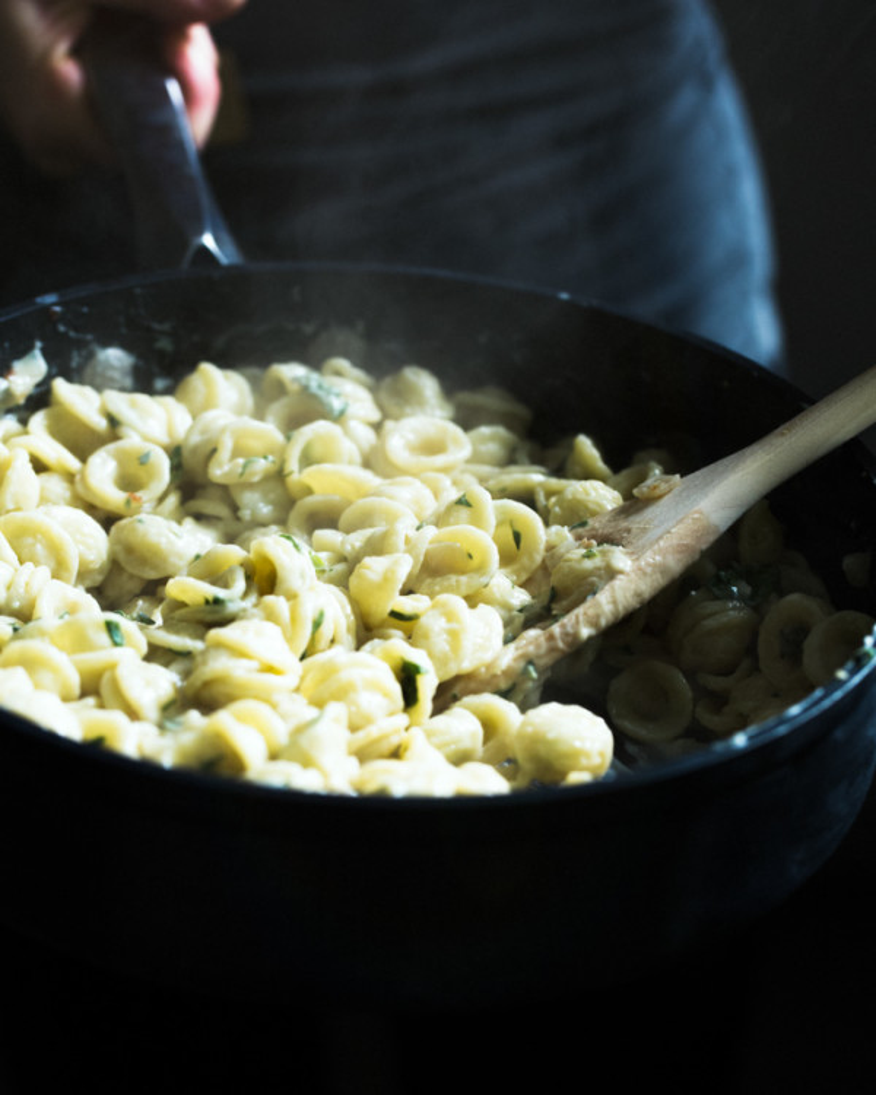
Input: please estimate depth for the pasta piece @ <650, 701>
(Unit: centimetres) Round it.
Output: Roughly 48 cm from the viewpoint.
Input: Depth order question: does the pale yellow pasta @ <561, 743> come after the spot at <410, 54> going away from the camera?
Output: No
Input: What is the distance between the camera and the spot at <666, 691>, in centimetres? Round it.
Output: I'd say 48 cm.
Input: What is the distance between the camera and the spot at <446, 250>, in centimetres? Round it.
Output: Estimated at 68 cm.
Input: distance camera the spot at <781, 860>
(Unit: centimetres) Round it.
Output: Maybe 40 cm.
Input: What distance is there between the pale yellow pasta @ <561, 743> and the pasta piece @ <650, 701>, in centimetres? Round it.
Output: Close to 6 cm.
